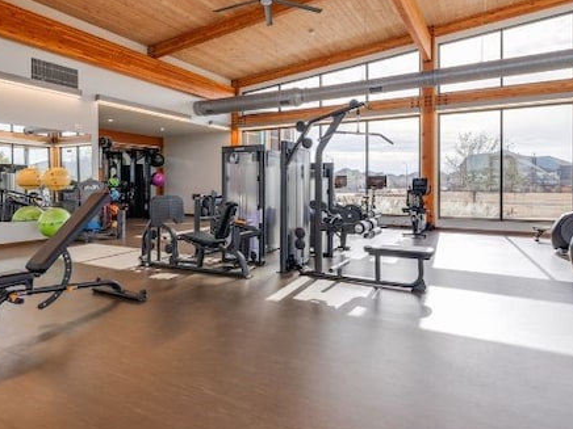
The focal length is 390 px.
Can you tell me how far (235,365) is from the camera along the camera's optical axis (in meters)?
2.31

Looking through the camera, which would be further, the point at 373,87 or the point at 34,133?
the point at 373,87

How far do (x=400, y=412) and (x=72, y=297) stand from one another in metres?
3.14

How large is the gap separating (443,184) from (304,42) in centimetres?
453

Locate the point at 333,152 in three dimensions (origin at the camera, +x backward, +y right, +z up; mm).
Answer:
(-10207, 1256, 1658)

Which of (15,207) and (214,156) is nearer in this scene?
(15,207)

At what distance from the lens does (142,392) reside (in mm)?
2035

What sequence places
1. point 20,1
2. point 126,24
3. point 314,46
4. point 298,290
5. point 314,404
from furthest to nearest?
point 314,46 → point 126,24 → point 20,1 → point 298,290 → point 314,404

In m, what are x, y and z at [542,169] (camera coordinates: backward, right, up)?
(-7.70, 5.23, 0.92)

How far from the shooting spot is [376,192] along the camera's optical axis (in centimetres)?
1000

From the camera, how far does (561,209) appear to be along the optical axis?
7649 millimetres

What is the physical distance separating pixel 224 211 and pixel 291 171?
1082 millimetres

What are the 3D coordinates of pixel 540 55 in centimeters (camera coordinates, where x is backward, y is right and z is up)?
(-644, 442, 276)

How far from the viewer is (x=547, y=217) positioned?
25.5ft

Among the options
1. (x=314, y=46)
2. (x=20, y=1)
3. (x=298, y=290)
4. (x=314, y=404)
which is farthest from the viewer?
(x=314, y=46)

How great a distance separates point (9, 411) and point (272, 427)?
123 cm

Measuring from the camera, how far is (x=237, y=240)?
181 inches

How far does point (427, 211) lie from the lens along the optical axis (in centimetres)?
850

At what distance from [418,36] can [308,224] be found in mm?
4436

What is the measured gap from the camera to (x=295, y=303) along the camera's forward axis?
3484 mm

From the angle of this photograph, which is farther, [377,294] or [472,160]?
[472,160]

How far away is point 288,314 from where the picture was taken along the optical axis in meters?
3.20

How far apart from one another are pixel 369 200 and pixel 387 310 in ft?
20.7
